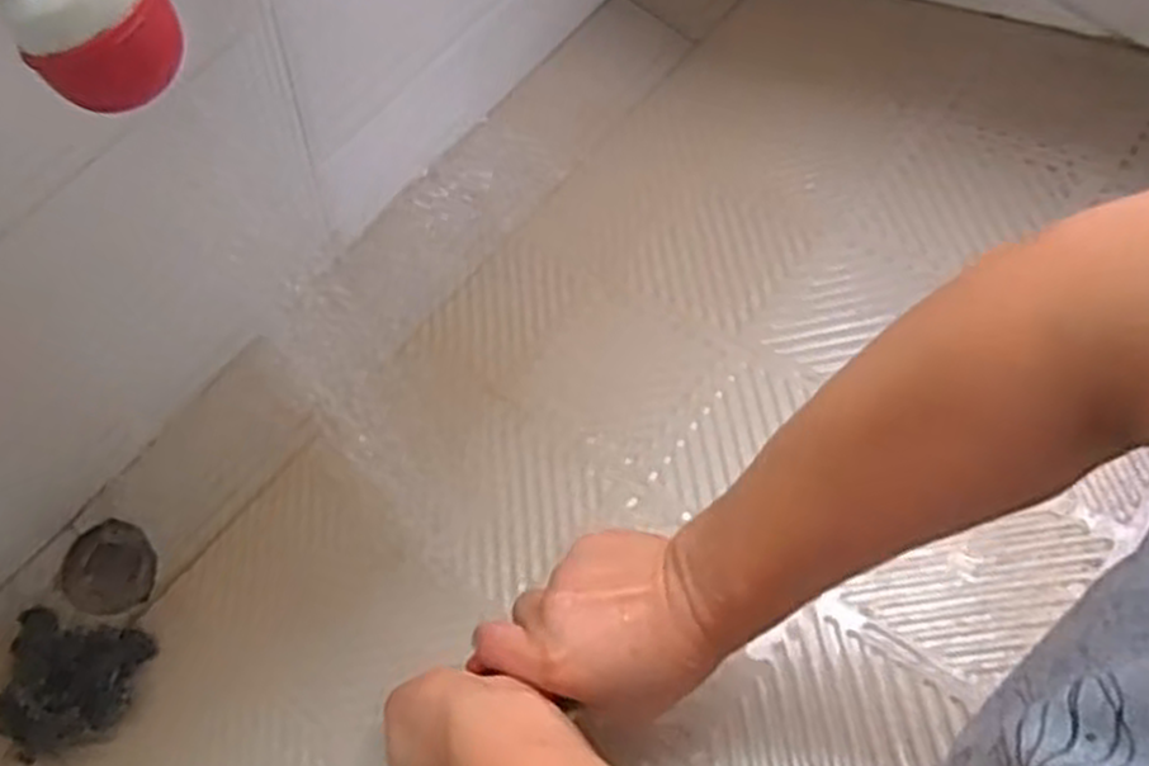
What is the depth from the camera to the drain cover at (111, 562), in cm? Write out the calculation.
Edges: (57, 574), (157, 573)
Real size across the view ≈ 6.8 cm
Size in the image = √((157 − 57)² + (574 − 573)²) = 100 px
Focal length ≈ 980 px
Depth = focal length × real size / size in the image = 980 × 6.8 / 100 = 66.6 cm
